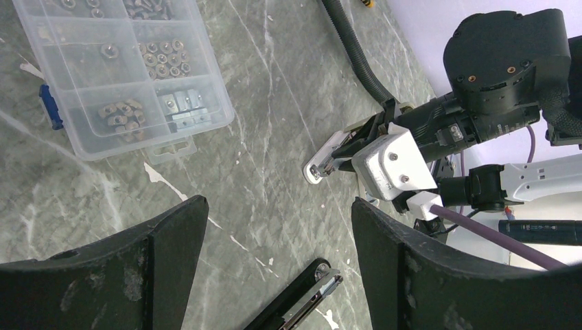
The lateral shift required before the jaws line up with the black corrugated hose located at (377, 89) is 156 mm to the right.
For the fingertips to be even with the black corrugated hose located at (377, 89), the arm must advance 356 mm.
